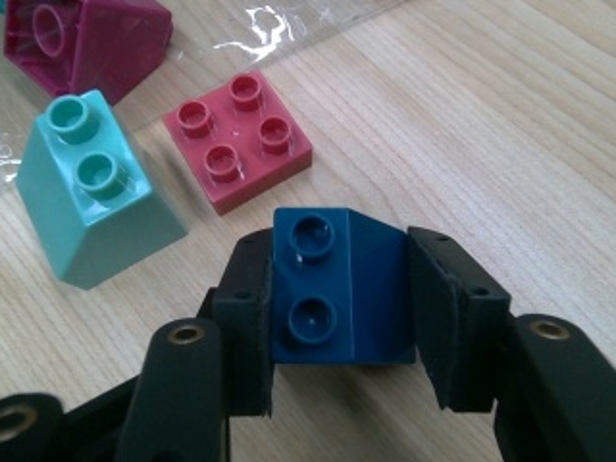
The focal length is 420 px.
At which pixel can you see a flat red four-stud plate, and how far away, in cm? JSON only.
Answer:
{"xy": [237, 139], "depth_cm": 11.4}

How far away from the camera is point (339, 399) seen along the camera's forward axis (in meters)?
0.102

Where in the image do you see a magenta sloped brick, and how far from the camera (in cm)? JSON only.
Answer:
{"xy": [87, 45], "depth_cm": 10.8}

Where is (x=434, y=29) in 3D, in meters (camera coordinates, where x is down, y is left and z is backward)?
(-0.067, -0.042, -0.139)

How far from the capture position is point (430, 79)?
0.434 ft

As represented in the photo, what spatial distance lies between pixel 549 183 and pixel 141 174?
111 millimetres

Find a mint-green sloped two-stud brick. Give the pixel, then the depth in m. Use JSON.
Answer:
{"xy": [97, 193], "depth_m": 0.086}

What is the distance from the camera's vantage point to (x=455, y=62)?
0.135 metres

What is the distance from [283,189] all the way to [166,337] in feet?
0.211

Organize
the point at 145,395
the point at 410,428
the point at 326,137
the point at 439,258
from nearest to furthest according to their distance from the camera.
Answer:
the point at 145,395, the point at 439,258, the point at 410,428, the point at 326,137

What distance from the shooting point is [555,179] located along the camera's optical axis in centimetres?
12.2

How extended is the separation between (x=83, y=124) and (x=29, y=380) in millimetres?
65

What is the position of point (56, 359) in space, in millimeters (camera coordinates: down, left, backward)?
(32, 64, -105)

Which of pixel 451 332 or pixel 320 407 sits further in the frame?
pixel 320 407

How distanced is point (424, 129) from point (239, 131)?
0.055 m

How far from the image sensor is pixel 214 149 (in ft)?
0.357

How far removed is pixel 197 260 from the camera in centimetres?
11.3

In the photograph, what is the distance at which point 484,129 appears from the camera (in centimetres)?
12.7

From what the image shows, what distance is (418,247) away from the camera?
8.4 cm

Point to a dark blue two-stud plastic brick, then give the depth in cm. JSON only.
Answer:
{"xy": [339, 293], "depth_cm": 7.9}

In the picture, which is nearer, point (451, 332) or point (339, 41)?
point (451, 332)
